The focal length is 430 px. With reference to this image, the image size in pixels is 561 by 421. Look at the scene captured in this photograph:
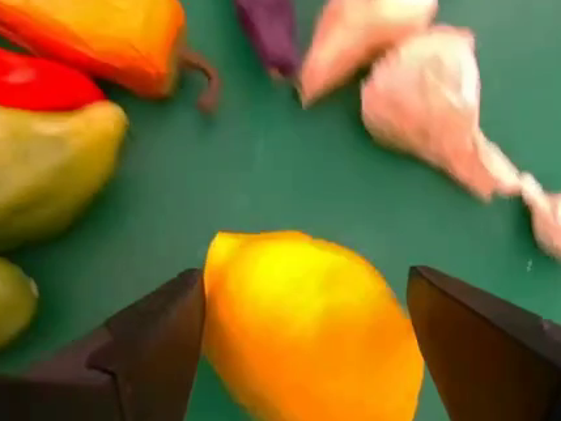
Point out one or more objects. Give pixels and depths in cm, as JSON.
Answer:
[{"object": "lemon", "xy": [314, 337], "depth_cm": 10.5}]

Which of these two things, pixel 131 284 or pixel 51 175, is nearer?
pixel 51 175

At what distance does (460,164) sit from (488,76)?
2.34 inches

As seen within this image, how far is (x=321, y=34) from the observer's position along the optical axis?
161mm

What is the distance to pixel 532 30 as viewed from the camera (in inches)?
8.40

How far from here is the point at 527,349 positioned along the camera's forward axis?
0.215 feet

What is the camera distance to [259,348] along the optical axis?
10.5 centimetres

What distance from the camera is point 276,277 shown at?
0.364ft

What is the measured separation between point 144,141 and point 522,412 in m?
0.138

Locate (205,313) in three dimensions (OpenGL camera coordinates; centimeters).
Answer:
(-2.0, -2.7, -11.1)

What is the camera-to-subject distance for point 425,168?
178 millimetres

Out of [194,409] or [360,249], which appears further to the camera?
[360,249]

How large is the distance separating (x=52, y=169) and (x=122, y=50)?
47 mm

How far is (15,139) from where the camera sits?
0.358 feet

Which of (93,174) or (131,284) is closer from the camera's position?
(93,174)

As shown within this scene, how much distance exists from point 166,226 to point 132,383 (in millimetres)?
91

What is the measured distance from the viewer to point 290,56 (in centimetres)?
15.6

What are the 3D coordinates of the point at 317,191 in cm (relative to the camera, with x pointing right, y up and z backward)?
(1.4, 0.7, -16.5)
